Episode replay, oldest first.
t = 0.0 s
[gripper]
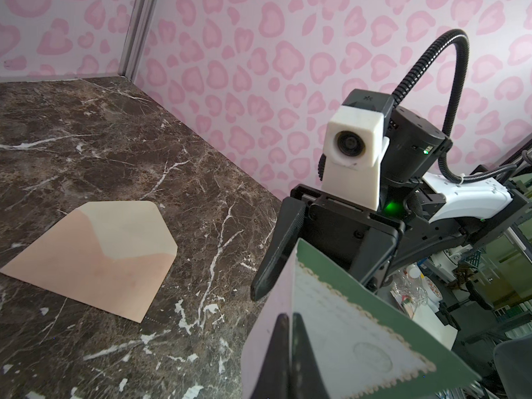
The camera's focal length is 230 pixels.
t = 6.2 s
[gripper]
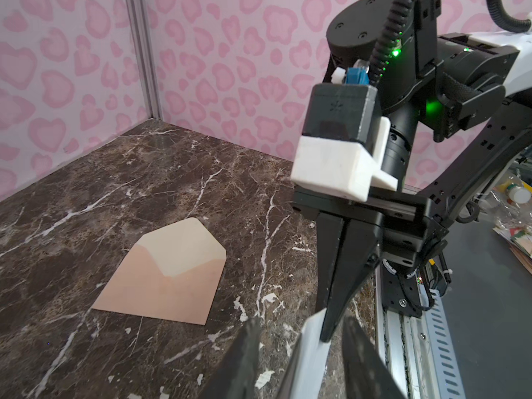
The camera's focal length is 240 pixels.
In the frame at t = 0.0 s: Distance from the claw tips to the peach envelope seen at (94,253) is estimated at 36 cm.
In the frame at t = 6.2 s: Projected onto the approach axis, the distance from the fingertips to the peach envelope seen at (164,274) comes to 24 cm.
